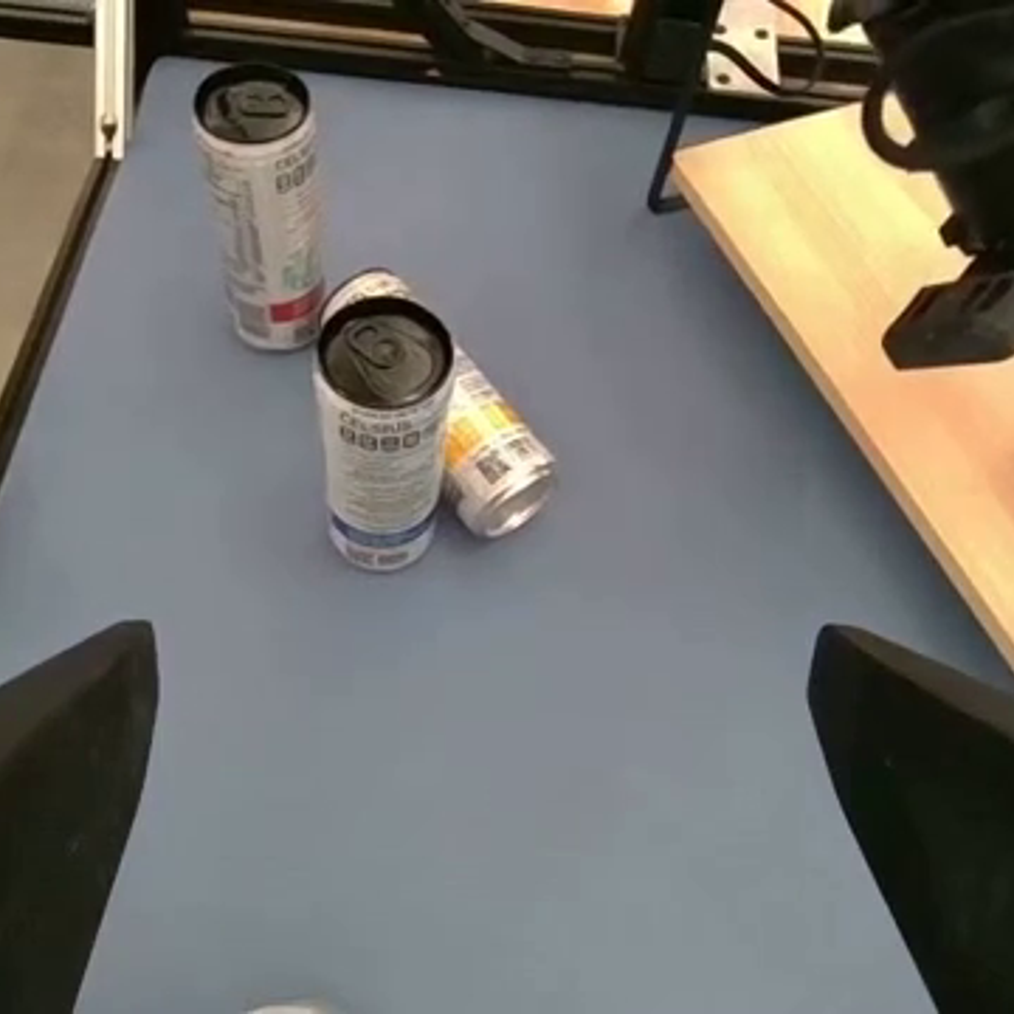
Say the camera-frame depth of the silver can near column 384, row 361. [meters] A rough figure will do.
0.35 meters

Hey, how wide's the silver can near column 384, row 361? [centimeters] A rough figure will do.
5 centimeters

